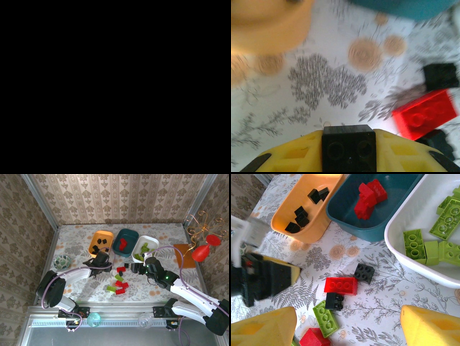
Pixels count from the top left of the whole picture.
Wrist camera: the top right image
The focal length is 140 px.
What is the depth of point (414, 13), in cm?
16.0
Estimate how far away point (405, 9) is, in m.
0.16
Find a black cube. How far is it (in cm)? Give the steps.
Location: (441, 75)
Edge pixels: (439, 63), (442, 88)
Size in the image = √((442 - 439)² + (88 - 63)²) = 25 px
Actual size ≈ 2.9 cm
Distance = focal length × actual size / size in the image = 140 × 2.9 / 25 = 16.2 cm
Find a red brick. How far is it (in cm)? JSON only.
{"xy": [425, 114], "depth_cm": 14.5}
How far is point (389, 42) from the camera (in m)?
0.17
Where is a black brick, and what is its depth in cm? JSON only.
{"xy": [349, 149], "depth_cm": 7.6}
